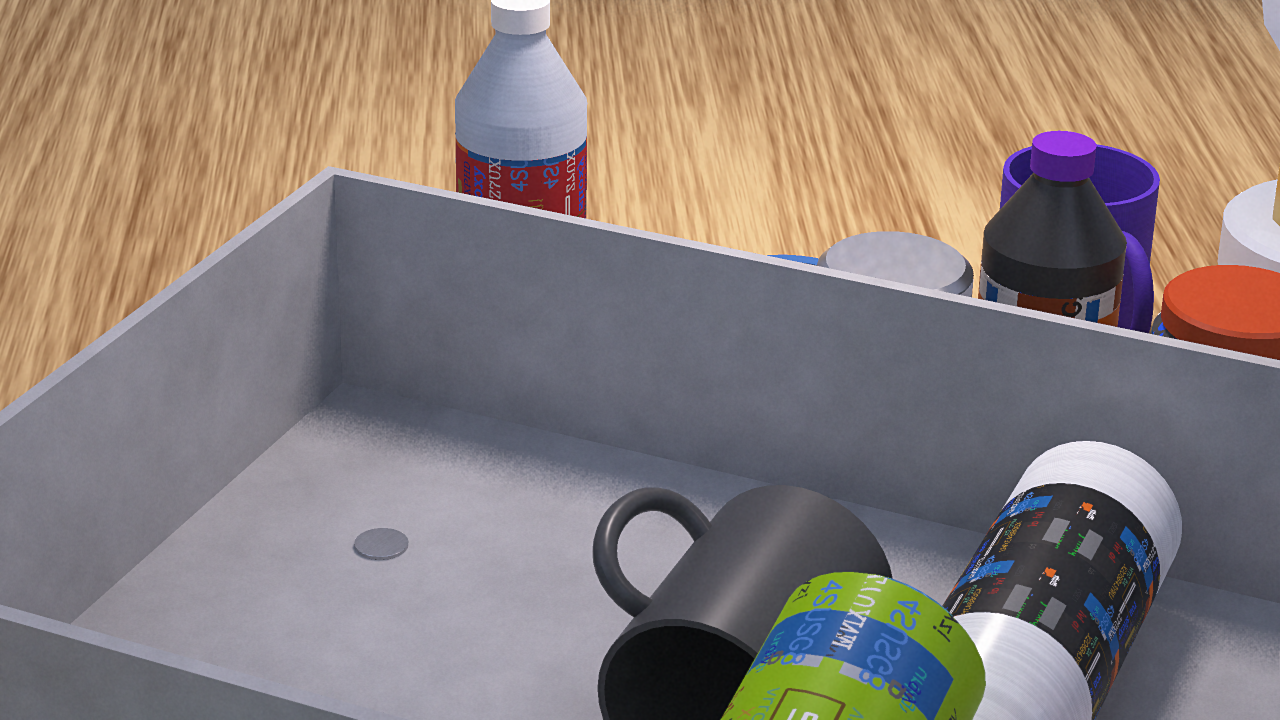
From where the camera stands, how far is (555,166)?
137.4 cm

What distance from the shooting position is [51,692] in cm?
98.1

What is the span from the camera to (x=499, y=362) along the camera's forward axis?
1331 millimetres

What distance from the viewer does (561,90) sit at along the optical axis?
1.368 meters

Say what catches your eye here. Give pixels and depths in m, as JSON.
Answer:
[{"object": "coin", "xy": [381, 543], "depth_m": 1.239}]

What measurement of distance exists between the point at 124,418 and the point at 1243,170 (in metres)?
0.761

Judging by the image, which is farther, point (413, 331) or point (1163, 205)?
point (1163, 205)

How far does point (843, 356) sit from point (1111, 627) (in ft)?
0.703

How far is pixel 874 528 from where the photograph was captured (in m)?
1.261

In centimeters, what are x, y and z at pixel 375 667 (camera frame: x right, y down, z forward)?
(-11.4, 13.2, 115.5)

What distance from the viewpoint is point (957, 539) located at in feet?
4.113

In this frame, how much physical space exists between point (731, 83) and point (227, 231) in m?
0.377

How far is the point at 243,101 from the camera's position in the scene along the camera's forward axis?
5.599 ft

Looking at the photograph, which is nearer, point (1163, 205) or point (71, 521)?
point (71, 521)

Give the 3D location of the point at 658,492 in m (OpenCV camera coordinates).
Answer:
(0.008, 0.055, 1.111)

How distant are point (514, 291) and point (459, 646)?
0.692 ft

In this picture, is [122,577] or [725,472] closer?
[122,577]

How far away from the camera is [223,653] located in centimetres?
116.2
